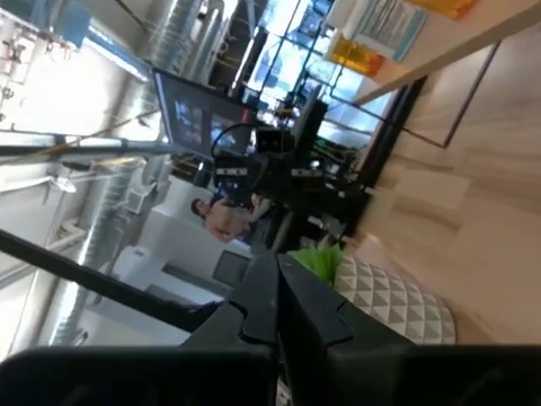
Query: depth of pixel (x=140, y=299) relative to pixel (x=242, y=291), how much more
[millimetres] A rough figure will do.
Result: Approx. 674 mm
Query: Between pixel (x=89, y=185) and pixel (x=399, y=239), which is nearer the lens?
Result: Pixel (x=399, y=239)
Query: what depth is pixel (x=338, y=194) at
[millimetres] A rough figure will do.
Result: Approx. 772 mm
Query: What is the distance between pixel (x=89, y=185) and pixel (x=242, y=291), measured point to point? [millimetres] A rough figure will do.
Result: Approx. 5193 mm
Query: Camera-to-pixel (x=147, y=36) range? [millimetres] A rough figure will do.
Result: Approx. 4490 mm
Query: Quick sanity check: pixel (x=40, y=59) more than 1200 mm out from the camera? Yes or no?
Result: Yes
Query: If you measured straight from pixel (x=140, y=299) to pixel (x=338, y=194) with a ruler, what would you get? [millimetres] A rough figure will do.
Result: Approx. 469 mm
